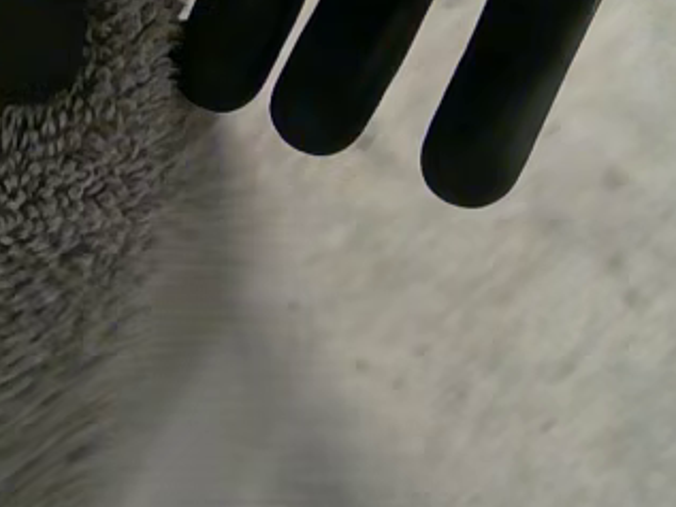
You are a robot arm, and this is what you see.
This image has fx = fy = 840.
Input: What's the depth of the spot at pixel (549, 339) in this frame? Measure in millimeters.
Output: 582 mm.
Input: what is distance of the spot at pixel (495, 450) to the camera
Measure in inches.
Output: 22.3 in.
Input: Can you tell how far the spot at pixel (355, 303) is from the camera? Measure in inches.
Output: 21.9 in.
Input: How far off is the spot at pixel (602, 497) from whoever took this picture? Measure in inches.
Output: 22.9 in.
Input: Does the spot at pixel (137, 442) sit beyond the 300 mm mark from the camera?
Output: Yes.
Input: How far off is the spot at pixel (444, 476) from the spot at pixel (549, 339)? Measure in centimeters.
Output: 11.2 cm.
